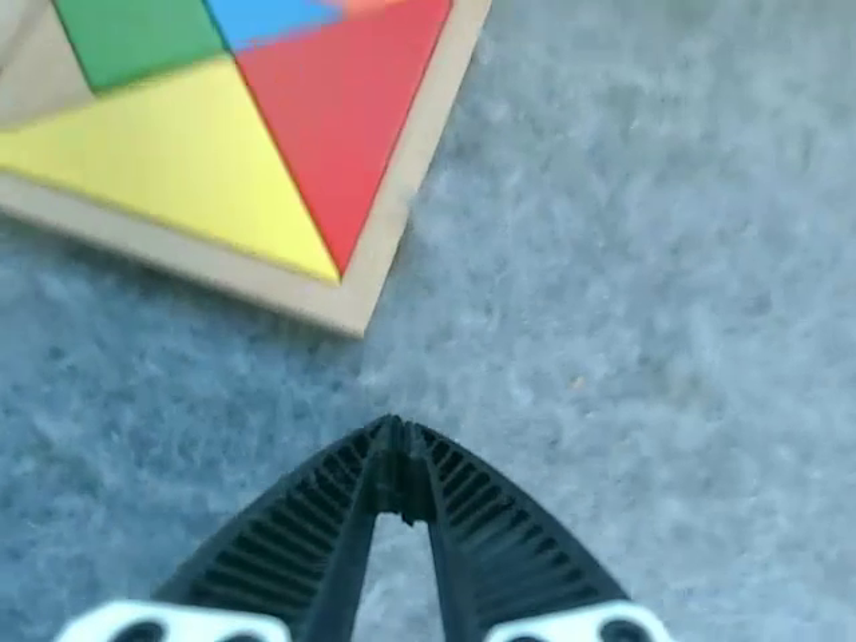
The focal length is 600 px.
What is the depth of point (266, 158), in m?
0.153
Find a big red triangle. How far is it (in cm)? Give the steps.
Pixel: (335, 87)
Edge pixels: (245, 76), (396, 136)
Apparent size = sqrt((396 - 245)^2 + (136 - 76)^2) = 162 px
True size: about 4.2 cm
Depth = focal length * true size / apparent size = 600 * 4.2 / 162 = 15.6 cm
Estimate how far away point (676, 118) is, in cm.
18.5
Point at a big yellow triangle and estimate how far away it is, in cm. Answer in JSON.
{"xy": [177, 150], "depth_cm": 15.0}
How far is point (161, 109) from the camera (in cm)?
15.2
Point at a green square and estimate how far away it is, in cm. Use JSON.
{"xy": [126, 40], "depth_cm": 15.4}
